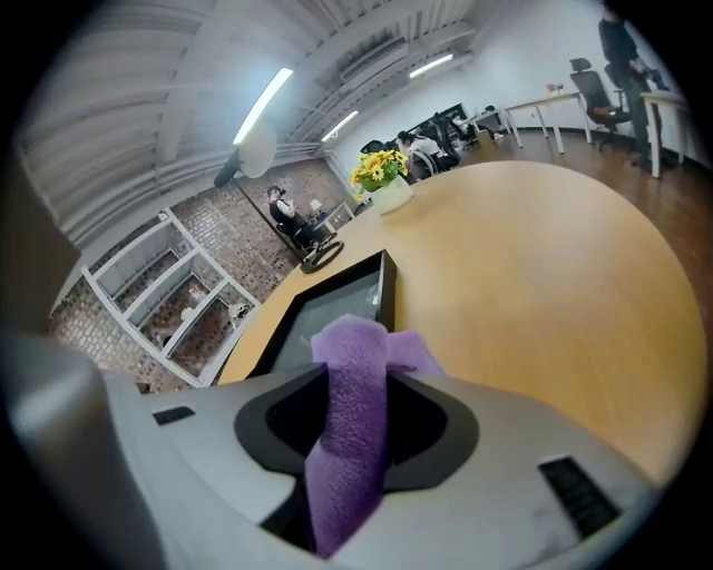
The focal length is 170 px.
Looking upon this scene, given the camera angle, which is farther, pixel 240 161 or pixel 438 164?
pixel 438 164

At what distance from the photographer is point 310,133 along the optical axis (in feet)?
11.164

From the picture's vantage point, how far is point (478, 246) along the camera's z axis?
17.2 cm

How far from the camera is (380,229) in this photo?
0.426 meters

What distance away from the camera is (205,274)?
5.600ft

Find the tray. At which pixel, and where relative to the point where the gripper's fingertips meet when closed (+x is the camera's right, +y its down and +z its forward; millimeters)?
(323, 306), offset (-52, -9, 178)

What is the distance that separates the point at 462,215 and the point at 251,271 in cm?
268.1

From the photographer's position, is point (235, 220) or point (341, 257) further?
point (235, 220)

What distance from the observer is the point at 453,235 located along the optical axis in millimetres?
218

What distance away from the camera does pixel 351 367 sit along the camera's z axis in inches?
3.66

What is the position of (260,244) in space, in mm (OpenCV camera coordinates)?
(-1606, -606, 2502)

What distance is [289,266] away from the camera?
2818 mm

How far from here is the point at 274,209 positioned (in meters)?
2.262

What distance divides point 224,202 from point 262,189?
2.913 feet

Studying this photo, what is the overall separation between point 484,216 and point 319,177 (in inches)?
211.88

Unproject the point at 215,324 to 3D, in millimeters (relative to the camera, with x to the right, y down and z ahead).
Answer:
(-1730, 530, 1647)

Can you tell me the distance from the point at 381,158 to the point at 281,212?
233.0 cm

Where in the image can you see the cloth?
[353, 344]

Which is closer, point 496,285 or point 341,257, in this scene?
point 496,285
